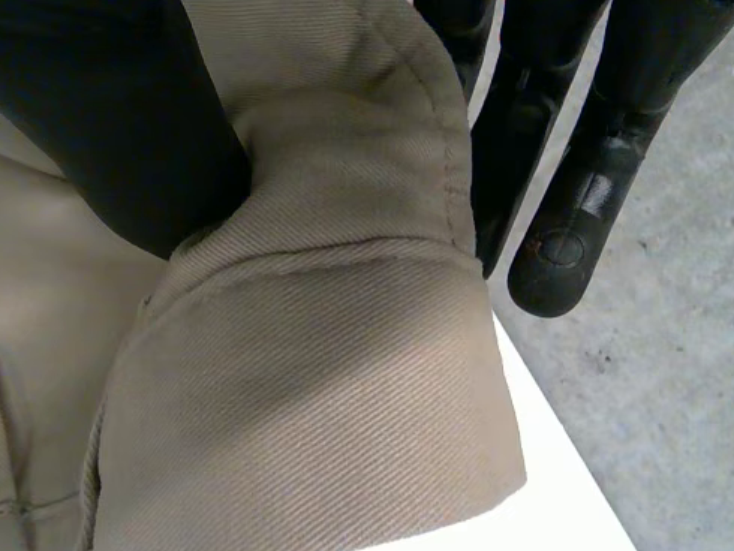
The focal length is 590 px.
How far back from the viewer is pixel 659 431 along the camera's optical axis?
1.845 ft

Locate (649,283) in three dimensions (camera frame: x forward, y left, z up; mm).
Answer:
(572, -275, -8)

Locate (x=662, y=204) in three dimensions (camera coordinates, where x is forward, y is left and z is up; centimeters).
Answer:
(56.7, -28.4, 6.8)

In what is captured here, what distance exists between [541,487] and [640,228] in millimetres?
269

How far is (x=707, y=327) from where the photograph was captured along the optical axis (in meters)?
0.542

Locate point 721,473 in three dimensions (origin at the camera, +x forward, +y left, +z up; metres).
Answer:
(0.532, -0.326, -0.183)

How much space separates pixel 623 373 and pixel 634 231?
0.141 metres

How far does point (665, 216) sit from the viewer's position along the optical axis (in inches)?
22.26

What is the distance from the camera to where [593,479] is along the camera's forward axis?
59.0 cm

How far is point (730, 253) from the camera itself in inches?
20.99

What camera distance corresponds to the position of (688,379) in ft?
1.805

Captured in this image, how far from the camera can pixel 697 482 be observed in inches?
21.36

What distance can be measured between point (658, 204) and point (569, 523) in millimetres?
309

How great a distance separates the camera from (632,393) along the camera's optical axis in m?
0.578

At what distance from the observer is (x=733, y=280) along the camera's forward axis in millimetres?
532
